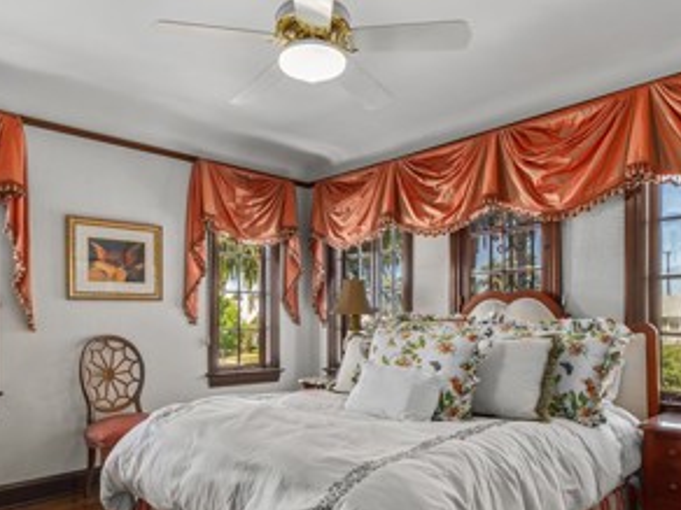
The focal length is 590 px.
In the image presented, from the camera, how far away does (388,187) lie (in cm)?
467

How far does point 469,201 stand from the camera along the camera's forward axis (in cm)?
412

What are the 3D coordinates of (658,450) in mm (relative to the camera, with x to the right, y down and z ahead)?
(1483, 927, 2697)

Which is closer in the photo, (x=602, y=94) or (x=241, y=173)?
(x=602, y=94)

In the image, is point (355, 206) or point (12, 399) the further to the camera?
point (355, 206)

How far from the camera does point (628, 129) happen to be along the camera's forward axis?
3369mm

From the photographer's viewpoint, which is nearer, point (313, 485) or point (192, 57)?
point (313, 485)

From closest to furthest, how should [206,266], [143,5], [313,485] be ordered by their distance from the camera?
[313,485] → [143,5] → [206,266]

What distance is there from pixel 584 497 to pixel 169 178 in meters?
3.57

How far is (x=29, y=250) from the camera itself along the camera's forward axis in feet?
12.1

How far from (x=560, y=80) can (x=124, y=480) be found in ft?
10.5

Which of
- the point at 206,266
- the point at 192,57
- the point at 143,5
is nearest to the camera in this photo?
the point at 143,5

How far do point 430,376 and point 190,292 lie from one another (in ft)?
8.04

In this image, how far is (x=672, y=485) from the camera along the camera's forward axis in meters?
2.63

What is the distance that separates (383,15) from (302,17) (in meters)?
0.68

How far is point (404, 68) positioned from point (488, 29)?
57 cm

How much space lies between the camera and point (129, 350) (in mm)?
4159

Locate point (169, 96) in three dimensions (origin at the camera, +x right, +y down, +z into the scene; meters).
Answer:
(-1.09, -0.98, 3.78)

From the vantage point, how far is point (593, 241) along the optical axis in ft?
11.8

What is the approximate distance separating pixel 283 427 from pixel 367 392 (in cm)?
61

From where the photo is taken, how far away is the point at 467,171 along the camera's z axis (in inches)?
164

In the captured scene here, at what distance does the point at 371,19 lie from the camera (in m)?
2.83

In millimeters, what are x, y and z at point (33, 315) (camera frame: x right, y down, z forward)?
(-1995, 408, 3723)
